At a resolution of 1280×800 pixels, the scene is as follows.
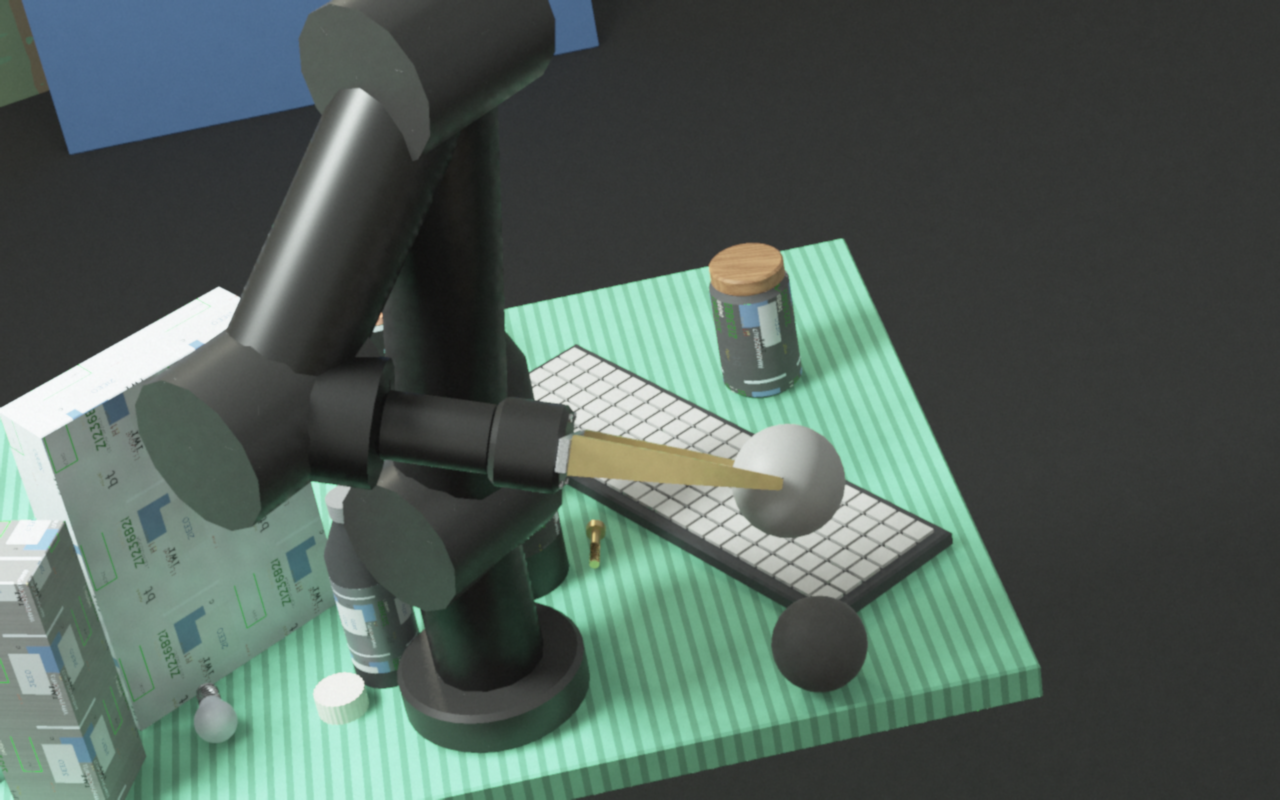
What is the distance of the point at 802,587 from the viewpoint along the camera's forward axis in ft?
6.009

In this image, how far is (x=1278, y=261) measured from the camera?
3.400 meters

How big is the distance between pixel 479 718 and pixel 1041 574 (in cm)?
131.9

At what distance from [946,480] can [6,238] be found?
242.4 centimetres

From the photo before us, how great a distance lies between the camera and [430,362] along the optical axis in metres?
1.586

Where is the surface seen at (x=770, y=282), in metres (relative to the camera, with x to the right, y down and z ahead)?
(0.104, -0.093, 2.012)

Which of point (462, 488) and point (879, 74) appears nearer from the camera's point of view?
point (462, 488)

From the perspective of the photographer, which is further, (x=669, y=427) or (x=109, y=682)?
(x=669, y=427)

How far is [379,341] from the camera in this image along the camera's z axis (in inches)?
81.08

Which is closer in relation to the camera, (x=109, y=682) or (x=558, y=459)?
(x=558, y=459)

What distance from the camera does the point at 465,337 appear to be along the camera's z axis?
1576 millimetres

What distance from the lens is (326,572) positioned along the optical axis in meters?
1.909

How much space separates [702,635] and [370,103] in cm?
55.1

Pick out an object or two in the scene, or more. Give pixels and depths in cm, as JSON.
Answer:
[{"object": "ball", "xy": [819, 644], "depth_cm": 171.7}, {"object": "bolt", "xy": [595, 538], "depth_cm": 192.7}]

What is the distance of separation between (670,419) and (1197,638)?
3.259 ft

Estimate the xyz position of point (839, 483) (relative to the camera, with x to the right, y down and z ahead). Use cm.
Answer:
(11.5, 4.8, 146.2)

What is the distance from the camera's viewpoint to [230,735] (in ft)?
5.916

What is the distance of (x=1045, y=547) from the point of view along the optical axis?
9.735 feet
